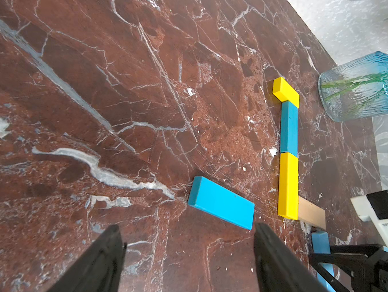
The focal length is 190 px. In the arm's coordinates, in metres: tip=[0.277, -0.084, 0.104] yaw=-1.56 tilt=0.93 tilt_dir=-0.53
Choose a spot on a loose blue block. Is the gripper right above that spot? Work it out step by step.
Loose blue block: pixel (221, 211)
Where the gripper would land: (125, 212)
Gap right in the picture: about 0.098 m
Gap up in the picture: about -0.004 m
Picture right, in the arm's axes = (cos(yaw), sin(yaw)) = (cos(-1.56), sin(-1.56)) = (0.011, -1.000)
Picture up, in the arm's axes = (-sin(yaw), cos(yaw)) = (1.000, 0.011)
Move = gap right * picture right + gap up * picture up = 0.098 * (0.011, -1.000) + (-0.004) * (1.000, 0.011) = (-0.003, -0.098) m
New position = tip + move = (0.277, -0.084) + (-0.003, -0.098) = (0.274, -0.182) m
Length of the move = sqrt((-0.003)^2 + (-0.098)^2) = 0.098 m
Lined up (within 0.02 m)? 0.098 >= 0.02, so no
